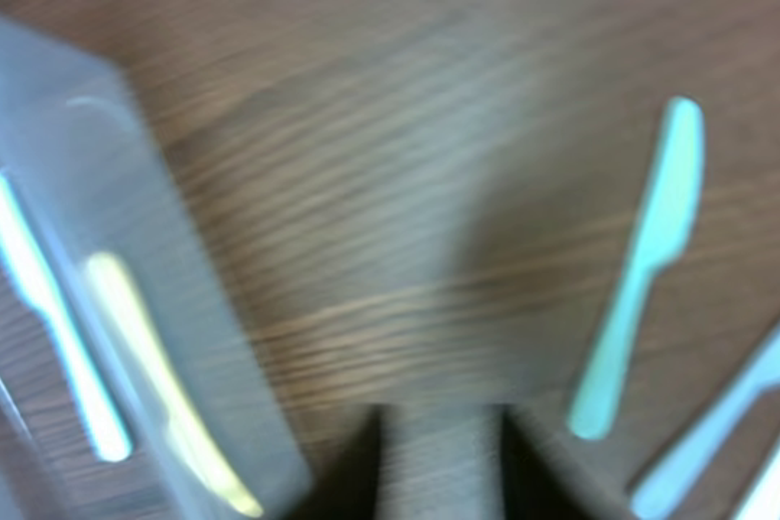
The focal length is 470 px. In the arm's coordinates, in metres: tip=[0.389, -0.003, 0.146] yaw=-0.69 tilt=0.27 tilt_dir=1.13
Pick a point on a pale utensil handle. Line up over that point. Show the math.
Pale utensil handle: at (595, 405)
Where the gripper would land: (454, 276)
Error right in the image ~ 0.076 m
Error up in the image ~ -0.068 m
Image right, in the arm's axes = (cos(yaw), sin(yaw)) = (cos(-0.69), sin(-0.69)) = (0.771, -0.637)
Image up, in the arm's axes = (-sin(yaw), cos(yaw)) = (0.637, 0.771)
Move = error right * image right + error up * image up = 0.076 * (0.771, -0.637) + (-0.068) * (0.637, 0.771) = (0.015, -0.101) m
New position = tip + move = (0.389, -0.003) + (0.015, -0.101) = (0.404, -0.104) m
Length of the move = sqrt(0.015**2 + (-0.101)**2) = 0.102 m
Lined up before the move (within 0.02 m)? 0.102 >= 0.02, so no
